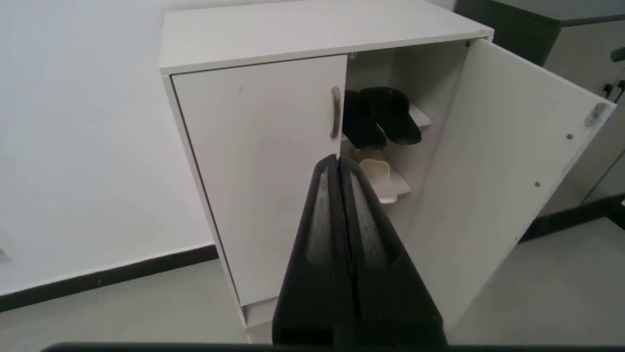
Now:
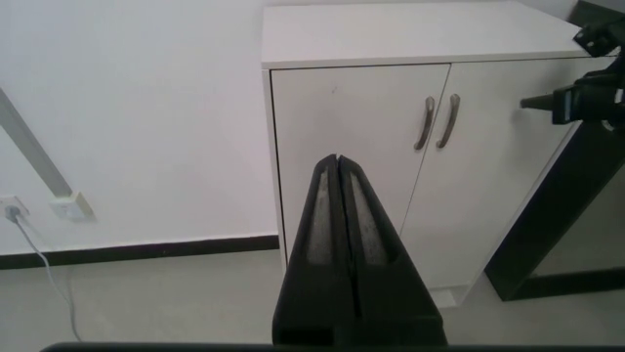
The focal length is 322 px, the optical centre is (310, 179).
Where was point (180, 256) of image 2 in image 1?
[120, 282]
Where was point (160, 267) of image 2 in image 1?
[99, 298]
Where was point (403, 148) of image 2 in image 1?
[320, 138]
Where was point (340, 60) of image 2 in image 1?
[240, 59]
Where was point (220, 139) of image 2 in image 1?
[143, 153]
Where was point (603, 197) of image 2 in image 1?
hidden
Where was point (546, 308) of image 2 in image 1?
hidden
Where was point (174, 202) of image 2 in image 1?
[103, 226]
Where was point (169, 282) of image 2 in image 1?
[111, 311]
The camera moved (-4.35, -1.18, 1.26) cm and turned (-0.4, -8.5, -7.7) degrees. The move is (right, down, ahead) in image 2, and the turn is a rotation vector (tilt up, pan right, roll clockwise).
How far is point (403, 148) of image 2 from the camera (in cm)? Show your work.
Same point in image 1: (320, 138)
Lens distortion: small
Without the rotation = (320, 138) rotated by (0.4, 8.5, 7.7) degrees = (374, 140)
Disparity in x = 374 - 403 = -29 px
Pixels from centre = 374 - 310 = 64 px
Depth = (focal length · move right - pixels from centre · move ahead) / disparity = (322 · (-4.35) - 64 · 1.26) / (-29) = (-1400.7 - 80.64) / (-29) = -1481.34 / (-29) = 51.1 cm
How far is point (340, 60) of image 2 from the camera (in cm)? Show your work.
Same point in image 1: (240, 59)
Lens distortion: small
Without the rotation = (240, 59) rotated by (0.4, 8.5, 7.7) degrees = (305, 54)
Disparity in x = 305 - 340 = -35 px
Pixels from centre = 305 - 310 = -5 px
Depth = (focal length · move right - pixels from centre · move ahead) / disparity = (322 · (-4.35) - (-5) · 1.26) / (-35) = (-1400.7 - (-6.3)) / (-35) = -1394.4 / (-35) = 39.8 cm
